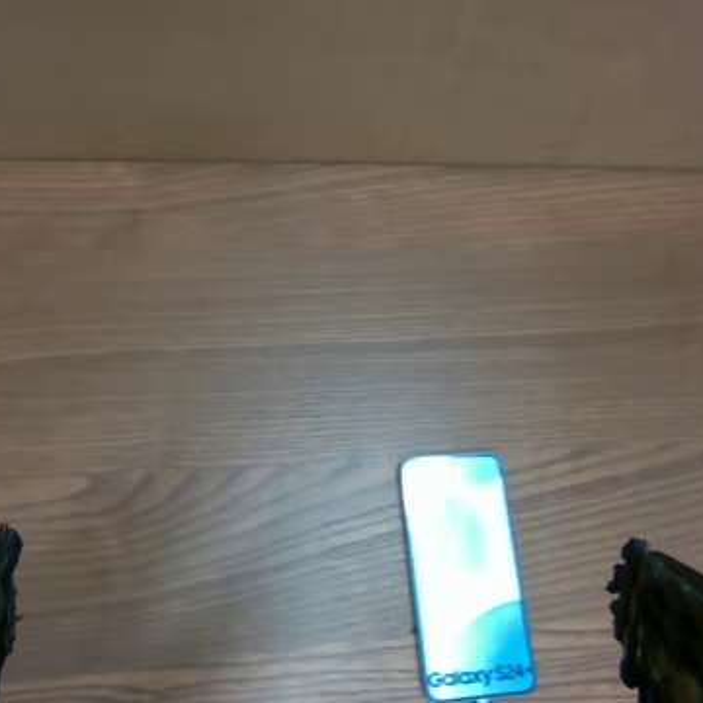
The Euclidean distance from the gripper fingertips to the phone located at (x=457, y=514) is 372 millimeters.
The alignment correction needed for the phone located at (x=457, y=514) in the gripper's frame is 95 millimeters to the right and 226 millimeters down.
